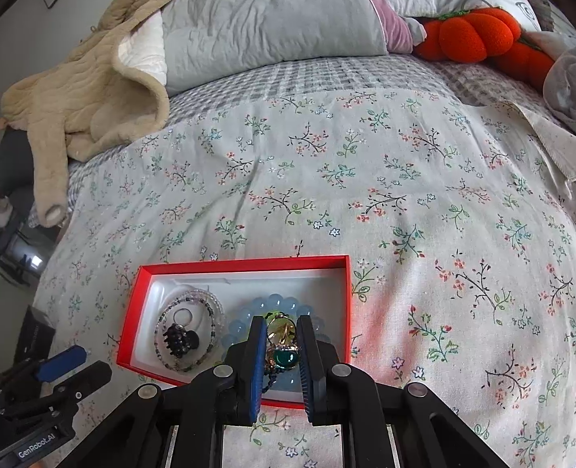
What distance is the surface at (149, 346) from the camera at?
The surface at (149, 346) sits about 17.1 cm away.
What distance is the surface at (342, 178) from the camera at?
The surface at (342, 178) sits about 28.2 cm away.
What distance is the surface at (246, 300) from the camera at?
The surface at (246, 300) sits about 17.2 cm away.
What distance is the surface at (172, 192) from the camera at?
The surface at (172, 192) sits about 37.0 cm away.
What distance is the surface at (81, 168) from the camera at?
The surface at (81, 168) sits about 62.1 cm away.
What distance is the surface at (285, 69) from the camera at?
The surface at (285, 69) sits about 50.0 cm away.
